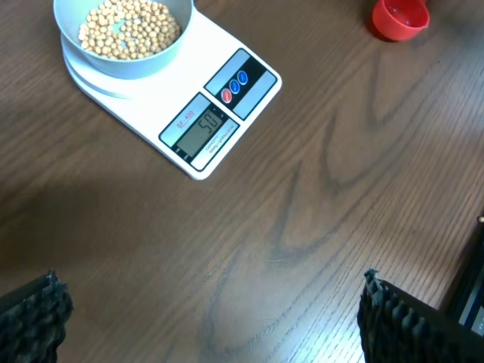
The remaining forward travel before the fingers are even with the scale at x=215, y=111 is 26.7 cm.
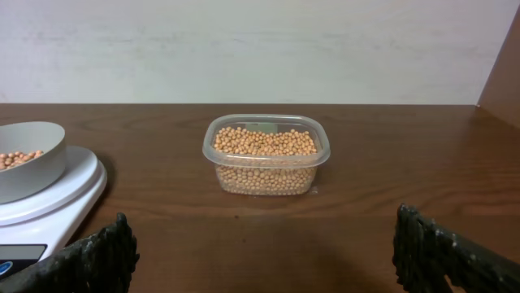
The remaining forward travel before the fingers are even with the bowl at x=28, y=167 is 16.3 cm.
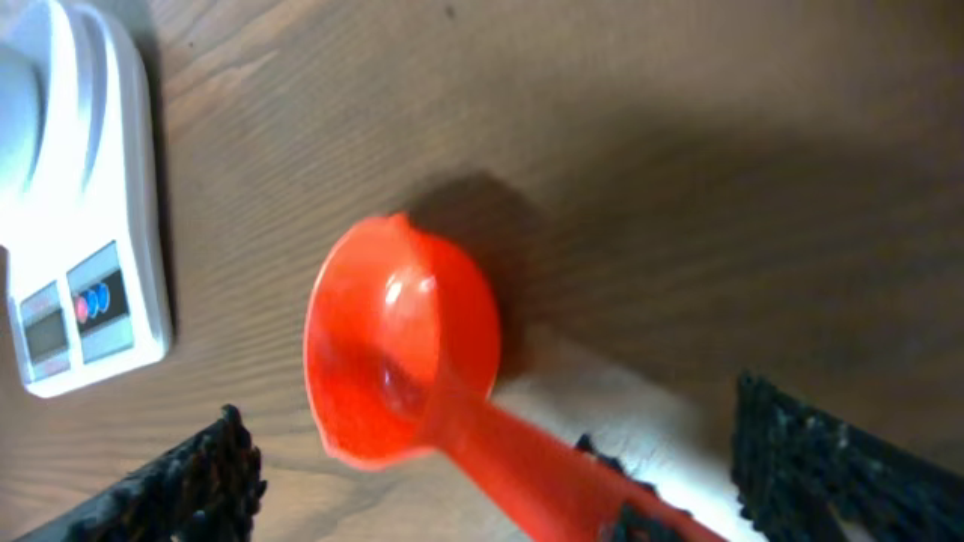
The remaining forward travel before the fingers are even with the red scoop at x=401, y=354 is 5.8 cm.
